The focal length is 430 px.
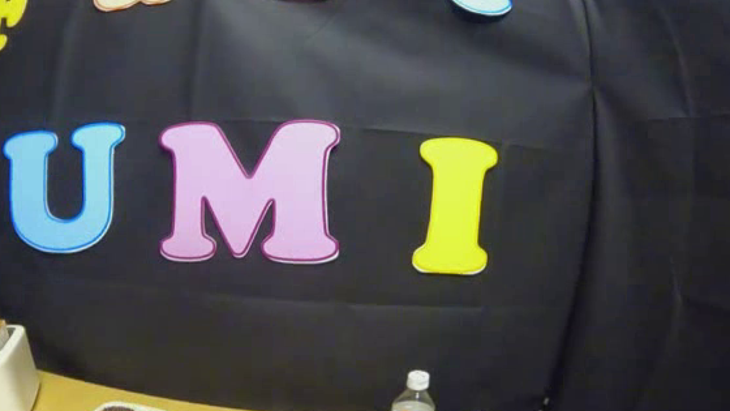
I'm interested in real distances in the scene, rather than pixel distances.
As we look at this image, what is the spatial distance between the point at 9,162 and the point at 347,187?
2.490ft

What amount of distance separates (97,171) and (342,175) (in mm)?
495

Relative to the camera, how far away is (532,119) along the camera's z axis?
2.832ft

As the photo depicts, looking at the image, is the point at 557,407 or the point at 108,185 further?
the point at 557,407

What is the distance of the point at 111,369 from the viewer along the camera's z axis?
0.74 m

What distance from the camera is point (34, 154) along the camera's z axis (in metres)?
0.72

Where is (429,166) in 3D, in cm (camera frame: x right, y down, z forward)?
(12.8, -8.9, 83.1)

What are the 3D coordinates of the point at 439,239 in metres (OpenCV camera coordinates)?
(0.150, 0.074, 0.834)

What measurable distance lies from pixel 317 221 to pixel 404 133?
0.26 meters

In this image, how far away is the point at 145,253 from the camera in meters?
0.75

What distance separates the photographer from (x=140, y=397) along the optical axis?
680 mm

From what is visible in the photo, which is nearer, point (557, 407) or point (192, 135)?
point (192, 135)

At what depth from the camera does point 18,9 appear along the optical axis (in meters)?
0.71

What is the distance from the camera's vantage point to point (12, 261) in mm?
710

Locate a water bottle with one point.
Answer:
(413, 398)

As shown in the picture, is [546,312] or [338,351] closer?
[338,351]

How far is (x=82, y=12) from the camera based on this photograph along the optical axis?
731mm

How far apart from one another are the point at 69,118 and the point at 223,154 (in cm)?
36.7
